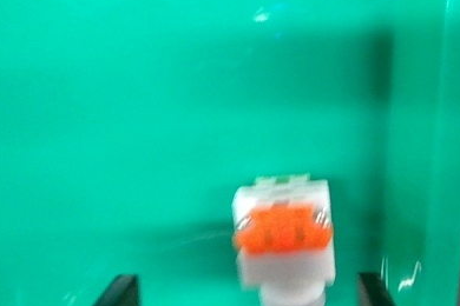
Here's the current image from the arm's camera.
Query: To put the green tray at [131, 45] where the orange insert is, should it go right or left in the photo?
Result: Right.
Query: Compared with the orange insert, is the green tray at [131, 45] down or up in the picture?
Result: Up.
